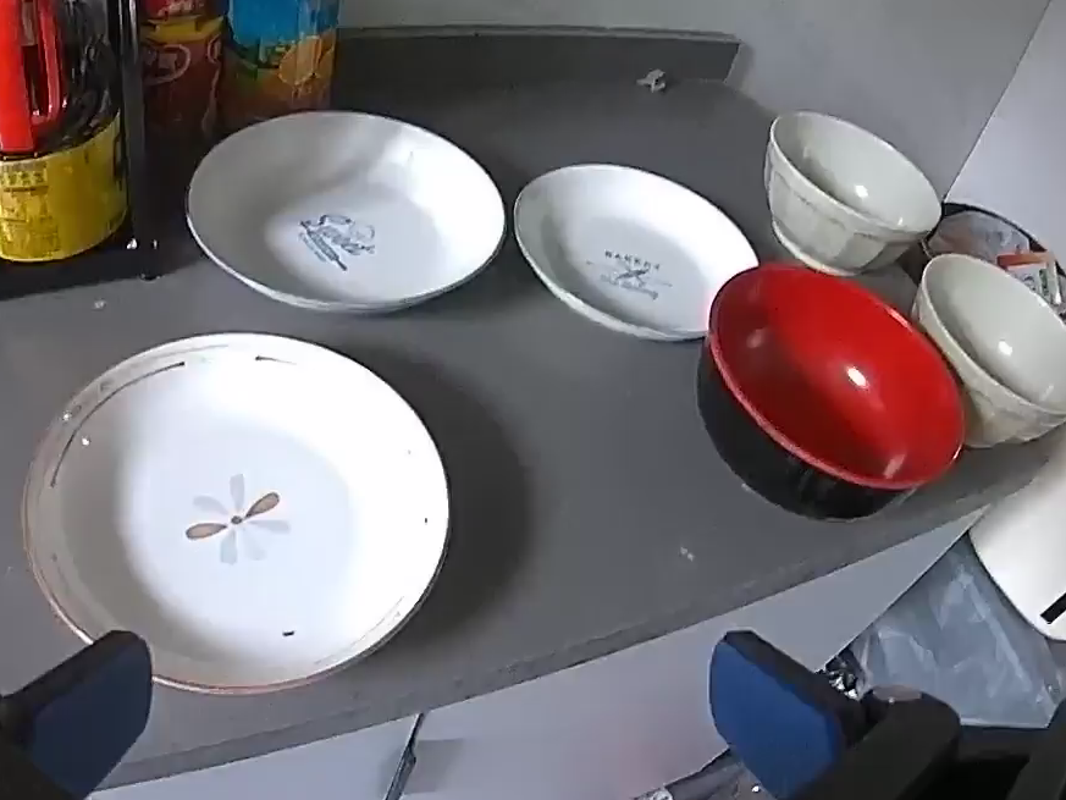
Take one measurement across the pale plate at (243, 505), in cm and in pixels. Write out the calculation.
True size ≈ 19.8 cm
Opposite edges: (22, 512), (447, 512)
Apparent size = 447 − 22 = 425 px
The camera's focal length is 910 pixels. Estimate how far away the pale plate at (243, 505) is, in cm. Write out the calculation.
Distance = focal length × true size ÷ apparent size = 910 × 19.8 ÷ 425 = 42.4 cm
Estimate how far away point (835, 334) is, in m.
0.525
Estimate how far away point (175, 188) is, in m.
0.590
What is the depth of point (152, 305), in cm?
51.8
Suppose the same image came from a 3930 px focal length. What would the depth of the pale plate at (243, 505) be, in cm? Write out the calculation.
Distance = focal length × true size ÷ apparent size = 3930 × 19.8 ÷ 425 = 183.1 cm
